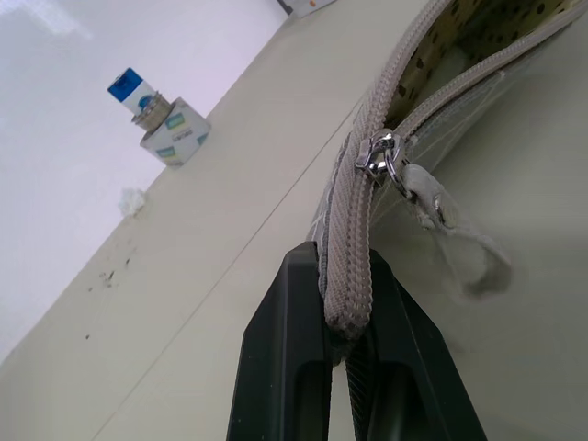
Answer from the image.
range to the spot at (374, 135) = 0.07 m.
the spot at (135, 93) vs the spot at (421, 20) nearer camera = The spot at (421, 20).
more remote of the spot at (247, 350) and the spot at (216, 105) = The spot at (216, 105).
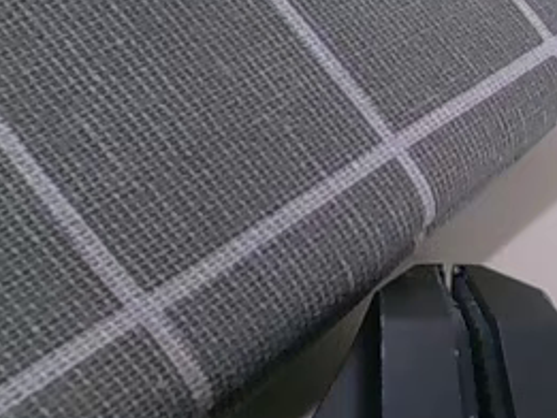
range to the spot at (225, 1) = 0.10 m.
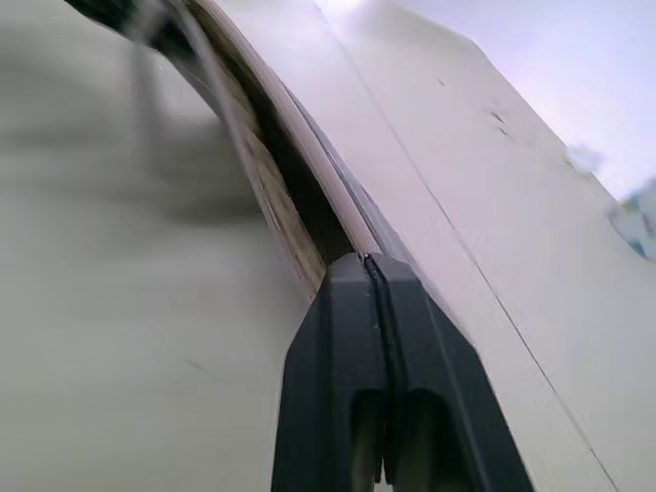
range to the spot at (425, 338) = 0.06 m.
